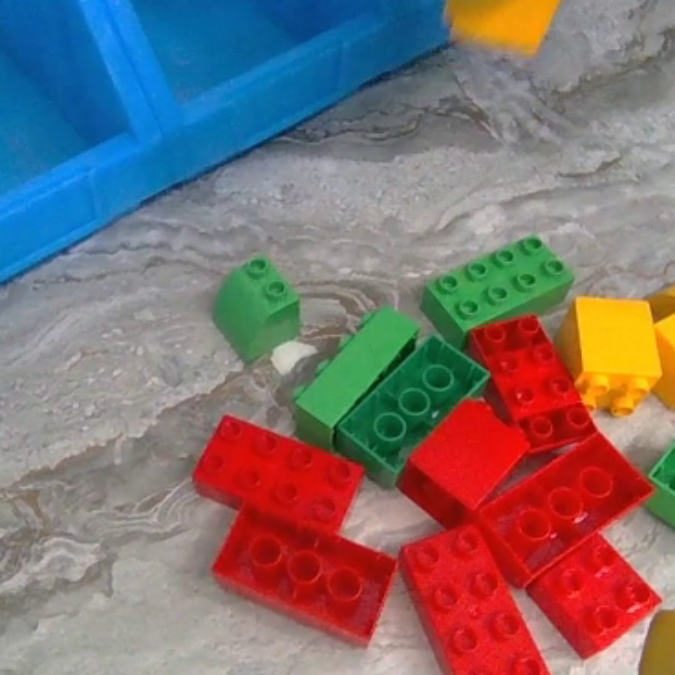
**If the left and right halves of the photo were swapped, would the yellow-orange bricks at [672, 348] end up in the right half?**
No.

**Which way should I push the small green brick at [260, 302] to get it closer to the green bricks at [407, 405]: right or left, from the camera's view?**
Right.

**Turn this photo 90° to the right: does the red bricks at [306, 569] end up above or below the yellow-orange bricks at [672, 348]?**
Above.

